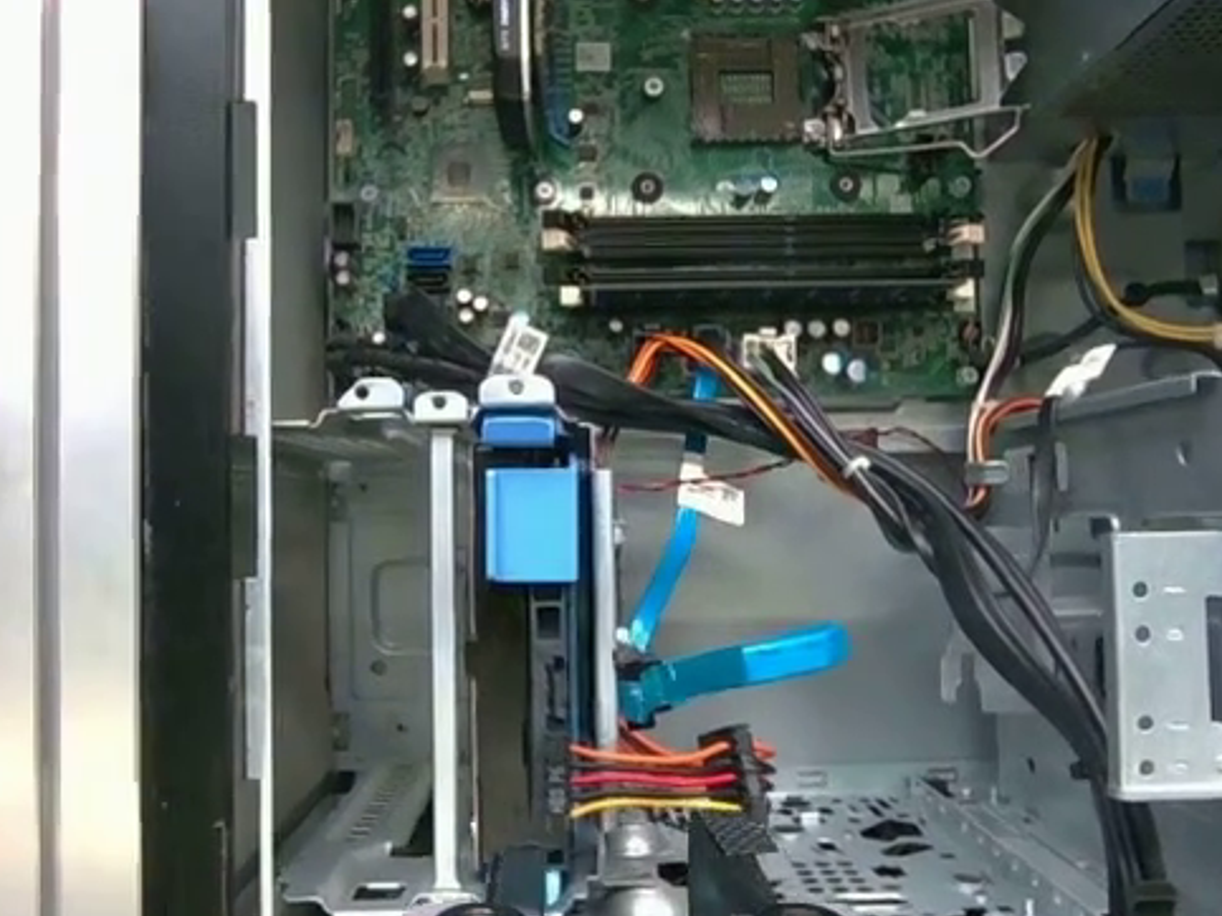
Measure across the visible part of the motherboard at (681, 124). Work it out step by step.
Real size ≈ 23.5 cm
Edges: (336, 122), (971, 126)
Size in pixels = sqrt((971 - 336)^2 + (126 - 122)^2) = 635 px
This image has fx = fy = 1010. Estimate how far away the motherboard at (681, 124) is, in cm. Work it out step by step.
Depth = focal length * real size / size in pixels = 1010 * 23.5 / 635 = 37.4 cm
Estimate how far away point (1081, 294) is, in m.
0.354
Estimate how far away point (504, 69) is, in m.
0.313
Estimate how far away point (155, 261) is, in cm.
22.0
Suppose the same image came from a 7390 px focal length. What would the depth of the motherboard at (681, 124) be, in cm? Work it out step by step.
Depth = focal length * real size / size in pixels = 7390 * 23.5 / 635 = 273.5 cm
